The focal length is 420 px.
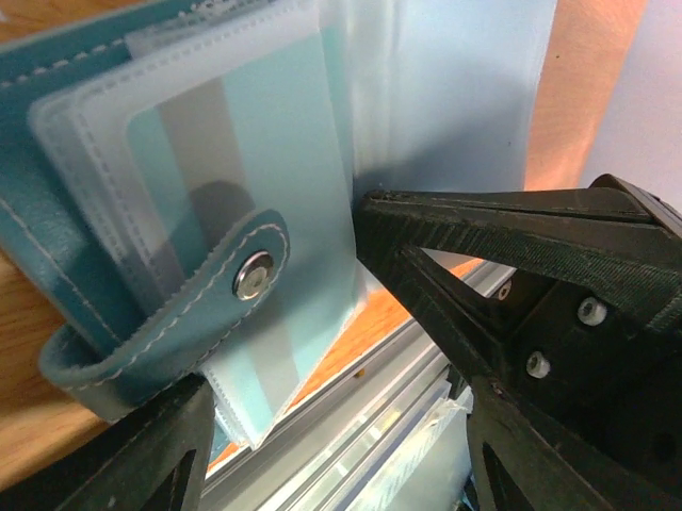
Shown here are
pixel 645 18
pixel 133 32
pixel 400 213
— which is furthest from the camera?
pixel 645 18

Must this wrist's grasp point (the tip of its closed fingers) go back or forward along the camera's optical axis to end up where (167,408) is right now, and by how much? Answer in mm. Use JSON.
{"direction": "back", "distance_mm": 19}

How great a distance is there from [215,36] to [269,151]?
0.071 feet

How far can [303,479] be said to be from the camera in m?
0.177

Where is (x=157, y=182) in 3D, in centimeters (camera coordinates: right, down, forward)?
(-2.7, -1.1, 6.3)

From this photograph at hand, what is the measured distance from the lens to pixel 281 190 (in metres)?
0.085

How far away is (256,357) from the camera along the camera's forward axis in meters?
0.098

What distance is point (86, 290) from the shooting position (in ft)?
0.211

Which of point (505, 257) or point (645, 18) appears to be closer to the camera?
point (505, 257)

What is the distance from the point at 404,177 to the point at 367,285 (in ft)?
0.126

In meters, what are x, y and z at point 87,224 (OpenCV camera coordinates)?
(-0.037, -0.004, 0.061)

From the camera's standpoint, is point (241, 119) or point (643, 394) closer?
point (241, 119)

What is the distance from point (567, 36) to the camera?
0.254m

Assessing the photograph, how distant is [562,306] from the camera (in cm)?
10.9

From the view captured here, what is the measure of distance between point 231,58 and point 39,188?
0.034 m

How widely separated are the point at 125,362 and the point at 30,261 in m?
0.020

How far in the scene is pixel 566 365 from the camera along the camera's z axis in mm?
101

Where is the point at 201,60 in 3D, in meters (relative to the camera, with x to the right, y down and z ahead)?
(-0.020, -0.029, 0.062)

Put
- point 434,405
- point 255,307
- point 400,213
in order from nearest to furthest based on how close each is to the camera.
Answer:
point 255,307 < point 400,213 < point 434,405

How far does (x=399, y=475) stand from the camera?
0.289m

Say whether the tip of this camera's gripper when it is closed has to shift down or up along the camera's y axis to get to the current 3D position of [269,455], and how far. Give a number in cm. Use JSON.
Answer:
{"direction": "down", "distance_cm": 4.8}

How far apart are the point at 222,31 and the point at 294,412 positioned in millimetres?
160

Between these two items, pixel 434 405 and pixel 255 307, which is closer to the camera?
pixel 255 307

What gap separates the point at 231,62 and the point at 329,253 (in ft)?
0.181

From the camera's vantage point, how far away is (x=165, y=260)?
68mm

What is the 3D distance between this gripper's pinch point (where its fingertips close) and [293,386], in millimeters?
26

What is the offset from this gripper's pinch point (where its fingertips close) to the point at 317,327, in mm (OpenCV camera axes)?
(-6, -13, 22)
